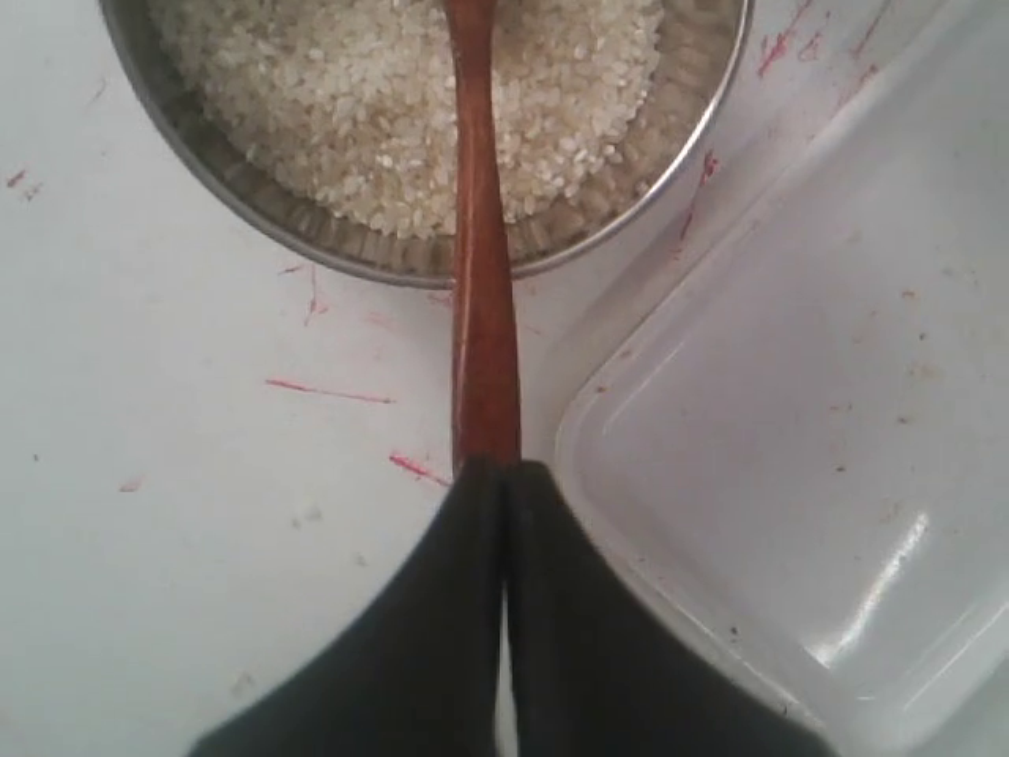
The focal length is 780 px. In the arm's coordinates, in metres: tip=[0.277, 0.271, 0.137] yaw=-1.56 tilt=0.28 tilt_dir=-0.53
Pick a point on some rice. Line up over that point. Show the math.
Rice: at (333, 95)
Where the gripper would land: (436, 401)
Gap right in the image ≈ -0.028 m
Gap up in the image ≈ 0.082 m
Image right, in the arm's axes = (cos(yaw), sin(yaw)) = (cos(-1.56), sin(-1.56)) = (0.011, -1.000)
Image up, in the arm's axes = (-sin(yaw), cos(yaw)) = (1.000, 0.011)
Move = gap right × image right + gap up × image up = -0.028 × (0.011, -1.000) + 0.082 × (1.000, 0.011) = (0.082, 0.029) m
Target = tip + move = (0.277, 0.271) + (0.082, 0.029) = (0.359, 0.300) m
Distance to move = √(0.082² + 0.029²) = 0.087 m
Lined up before the move (within 0.02 m)? 0.087 ≥ 0.02, so no
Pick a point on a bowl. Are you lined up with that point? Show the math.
Bowl: at (364, 254)
Where the gripper would land: (436, 401)
Gap right in the image ≈ -0.021 m
Gap up in the image ≈ 0.044 m
Image right, in the arm's axes = (cos(yaw), sin(yaw)) = (cos(-1.56), sin(-1.56)) = (0.011, -1.000)
Image up, in the arm's axes = (-sin(yaw), cos(yaw)) = (1.000, 0.011)
Move = gap right × image right + gap up × image up = -0.021 × (0.011, -1.000) + 0.044 × (1.000, 0.011) = (0.044, 0.021) m
Target = tip + move = (0.277, 0.271) + (0.044, 0.021) = (0.321, 0.292) m
Distance to move = √(0.044² + 0.021²) = 0.049 m
Lined up (within 0.02 m)? 0.049 ≥ 0.02, so no
